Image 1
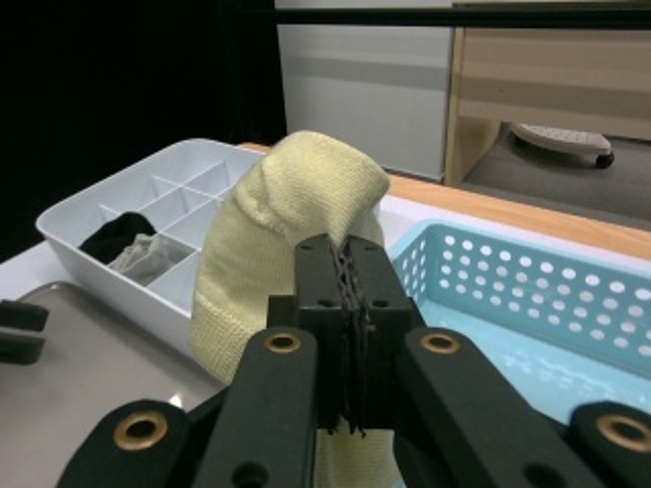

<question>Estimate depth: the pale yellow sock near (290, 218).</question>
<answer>It's about 11.9 cm away.</answer>
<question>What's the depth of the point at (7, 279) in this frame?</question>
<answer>Its depth is about 49.7 cm.</answer>
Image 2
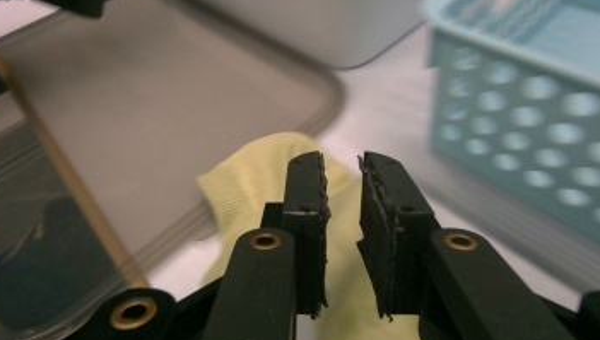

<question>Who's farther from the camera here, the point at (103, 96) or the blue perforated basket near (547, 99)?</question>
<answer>The point at (103, 96) lies farther out.</answer>
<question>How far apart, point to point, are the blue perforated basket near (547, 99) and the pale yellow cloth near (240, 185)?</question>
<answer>I get 14.0 cm.</answer>
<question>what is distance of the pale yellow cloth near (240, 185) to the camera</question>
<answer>The pale yellow cloth near (240, 185) sits about 19.2 cm away.</answer>
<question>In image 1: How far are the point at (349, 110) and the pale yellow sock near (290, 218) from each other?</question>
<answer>169.5 cm</answer>
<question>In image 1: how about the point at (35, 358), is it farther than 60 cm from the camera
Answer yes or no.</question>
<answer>No</answer>
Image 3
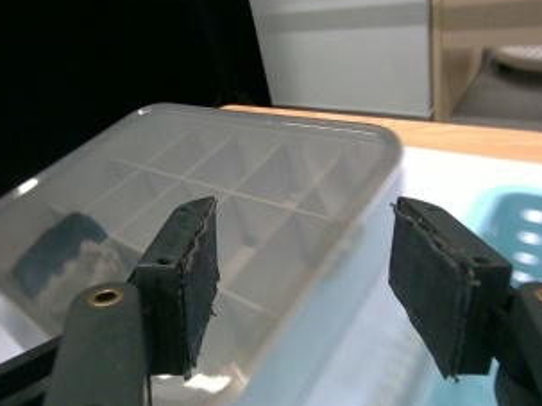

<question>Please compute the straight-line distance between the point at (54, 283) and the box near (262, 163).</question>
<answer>It comes to 18.4 cm.</answer>
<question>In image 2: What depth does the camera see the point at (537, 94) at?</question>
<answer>Roughly 13.6 cm.</answer>
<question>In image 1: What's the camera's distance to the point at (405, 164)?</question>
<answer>It's roughly 174.4 cm from the lens.</answer>
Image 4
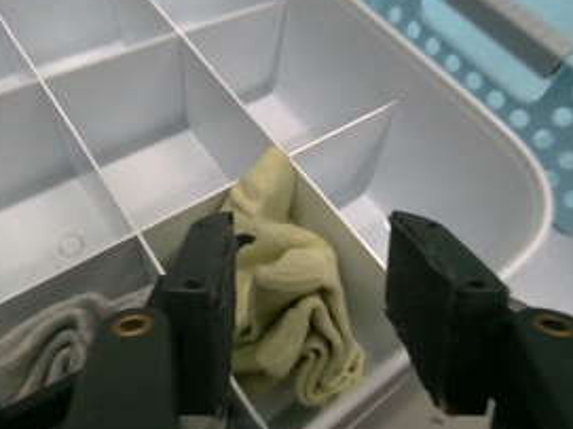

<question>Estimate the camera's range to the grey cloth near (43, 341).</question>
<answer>Approximately 10.3 cm.</answer>
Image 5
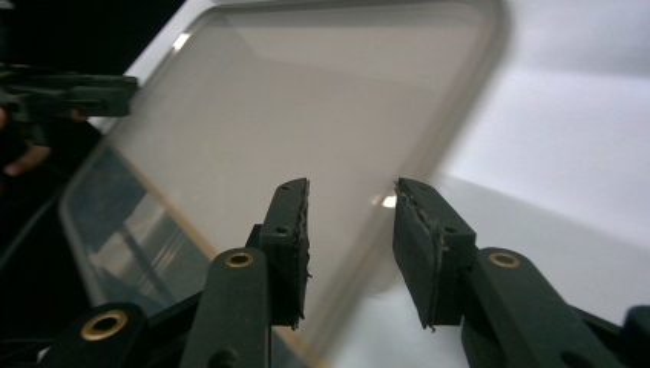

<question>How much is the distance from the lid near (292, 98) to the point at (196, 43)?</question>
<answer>About 18.6 cm, straight-line.</answer>
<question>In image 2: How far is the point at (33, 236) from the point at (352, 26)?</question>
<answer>About 22.3 cm, straight-line.</answer>
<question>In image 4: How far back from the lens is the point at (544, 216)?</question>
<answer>It's 14.5 cm away.</answer>
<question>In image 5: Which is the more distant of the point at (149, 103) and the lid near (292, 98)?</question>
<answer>The point at (149, 103) sits farther back.</answer>
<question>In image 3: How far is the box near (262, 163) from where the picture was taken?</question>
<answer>Its depth is about 33.9 cm.</answer>
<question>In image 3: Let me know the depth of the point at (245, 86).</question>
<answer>Somewhere near 155.5 cm.</answer>
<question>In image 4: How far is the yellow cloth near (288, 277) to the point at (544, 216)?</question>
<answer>Around 8.9 cm.</answer>
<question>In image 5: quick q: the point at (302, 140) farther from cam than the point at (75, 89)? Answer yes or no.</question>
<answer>No</answer>
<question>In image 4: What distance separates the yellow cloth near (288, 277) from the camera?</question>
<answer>The depth is 10.6 cm.</answer>
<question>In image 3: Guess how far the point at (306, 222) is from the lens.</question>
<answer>The depth is 26.9 cm.</answer>
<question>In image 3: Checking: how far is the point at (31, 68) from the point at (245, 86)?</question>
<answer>75.7 cm</answer>
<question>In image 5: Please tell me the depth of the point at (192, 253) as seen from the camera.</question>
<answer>17.5 cm, roughly.</answer>
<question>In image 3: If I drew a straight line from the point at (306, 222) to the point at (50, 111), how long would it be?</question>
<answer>Best guess: 108.6 cm.</answer>
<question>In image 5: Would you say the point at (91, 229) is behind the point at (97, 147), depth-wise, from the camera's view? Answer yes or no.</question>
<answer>No</answer>
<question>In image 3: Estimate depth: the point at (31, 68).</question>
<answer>Roughly 104.0 cm.</answer>
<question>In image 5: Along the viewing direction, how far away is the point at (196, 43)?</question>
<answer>Approximately 32.2 cm.</answer>
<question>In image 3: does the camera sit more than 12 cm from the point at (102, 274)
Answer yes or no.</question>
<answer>Yes</answer>
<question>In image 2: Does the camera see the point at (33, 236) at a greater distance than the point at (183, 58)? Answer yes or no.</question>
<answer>No</answer>
